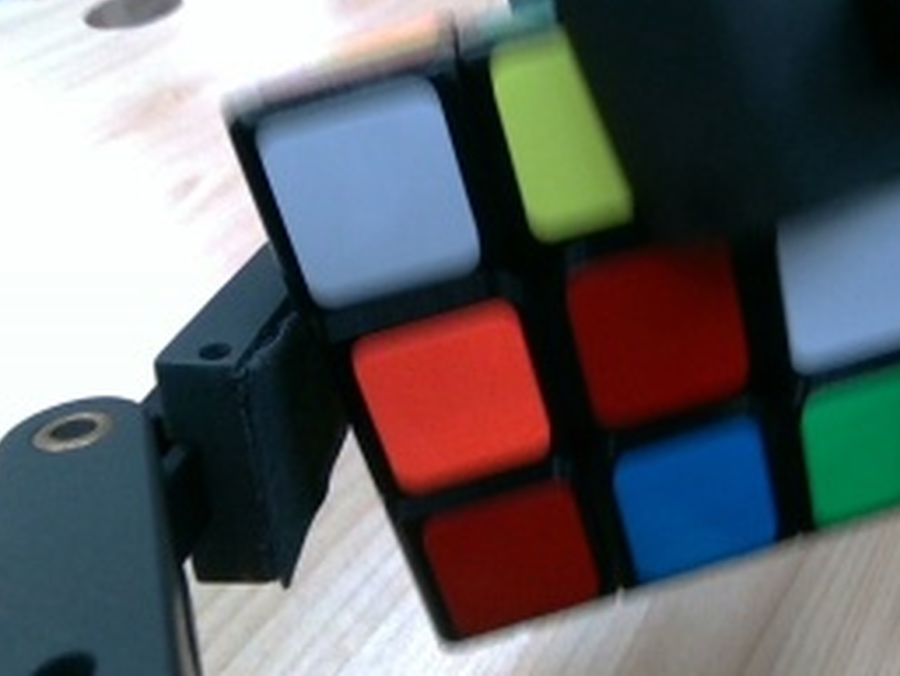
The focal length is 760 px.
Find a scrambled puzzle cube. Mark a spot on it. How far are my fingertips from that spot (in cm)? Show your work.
Where the fingertips would meet: at (606, 269), depth: about 11.2 cm
Scrambled puzzle cube: at (639, 404), depth: about 6.9 cm
Ahead = object depth - fingertip depth = 6.9 - 11.2 = -4.3 cm
Right of the fingertips: about -0.1 cm
Down from the fingertips: about 1.1 cm
Straight-line distance = sqrt(ahead^2 + right^2 + down^2) = sqrt((-4.3)^2 + (-0.1)^2 + 1.1^2) = 4.4 cm
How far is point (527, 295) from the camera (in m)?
0.066
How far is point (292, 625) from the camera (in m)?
0.156
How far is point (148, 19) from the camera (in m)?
0.387
